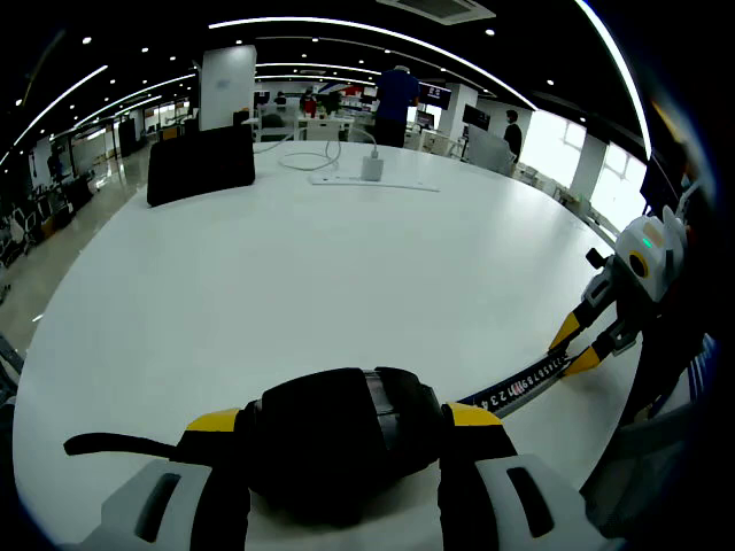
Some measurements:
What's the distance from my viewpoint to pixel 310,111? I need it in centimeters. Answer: roughly 281.2 centimeters
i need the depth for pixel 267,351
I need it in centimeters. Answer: roughly 17.0 centimeters
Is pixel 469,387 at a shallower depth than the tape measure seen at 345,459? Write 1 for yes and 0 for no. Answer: 0
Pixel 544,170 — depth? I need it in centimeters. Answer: roughly 376.1 centimeters
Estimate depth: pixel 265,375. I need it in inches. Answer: roughly 6.1 inches
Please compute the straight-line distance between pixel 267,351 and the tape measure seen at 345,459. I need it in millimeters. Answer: roughly 129 millimeters
